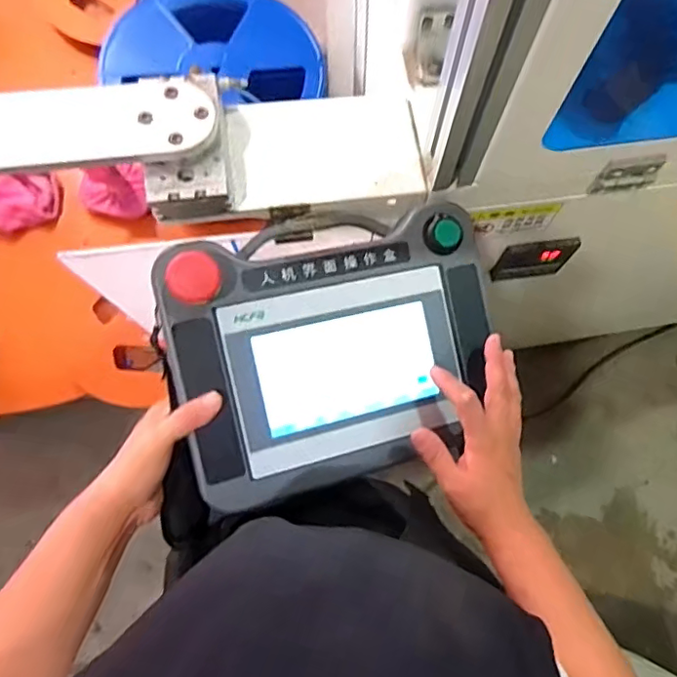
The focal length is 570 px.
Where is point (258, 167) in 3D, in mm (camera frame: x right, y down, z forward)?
(-71, -160, 536)

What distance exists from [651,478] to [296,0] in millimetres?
1645

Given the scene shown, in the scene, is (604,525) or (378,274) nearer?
(378,274)

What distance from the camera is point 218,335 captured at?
487 mm

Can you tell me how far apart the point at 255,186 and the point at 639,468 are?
125.2 cm

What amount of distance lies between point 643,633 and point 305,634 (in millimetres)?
1339

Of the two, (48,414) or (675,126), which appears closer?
(675,126)

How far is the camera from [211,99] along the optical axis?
0.48 m

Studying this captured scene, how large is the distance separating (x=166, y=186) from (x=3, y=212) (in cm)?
64.2

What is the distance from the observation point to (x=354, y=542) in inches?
14.25

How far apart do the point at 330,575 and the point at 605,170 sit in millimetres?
442

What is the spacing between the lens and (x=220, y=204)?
0.49 meters

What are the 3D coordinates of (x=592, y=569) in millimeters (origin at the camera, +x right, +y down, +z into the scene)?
(609, 549, 1316)

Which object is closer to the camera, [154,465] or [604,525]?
[154,465]

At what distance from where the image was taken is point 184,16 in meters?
0.88

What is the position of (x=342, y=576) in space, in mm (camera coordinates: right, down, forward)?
(4, 129, 319)

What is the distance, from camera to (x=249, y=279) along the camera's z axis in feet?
1.60

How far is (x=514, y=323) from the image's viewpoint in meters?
1.00

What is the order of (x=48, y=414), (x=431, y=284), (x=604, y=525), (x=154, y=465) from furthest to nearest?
(x=48, y=414), (x=604, y=525), (x=431, y=284), (x=154, y=465)

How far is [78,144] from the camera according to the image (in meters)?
0.46

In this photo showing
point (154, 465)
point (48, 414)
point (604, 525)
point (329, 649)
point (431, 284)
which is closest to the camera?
point (329, 649)

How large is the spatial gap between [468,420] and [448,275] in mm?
136

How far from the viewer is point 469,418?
47.3cm
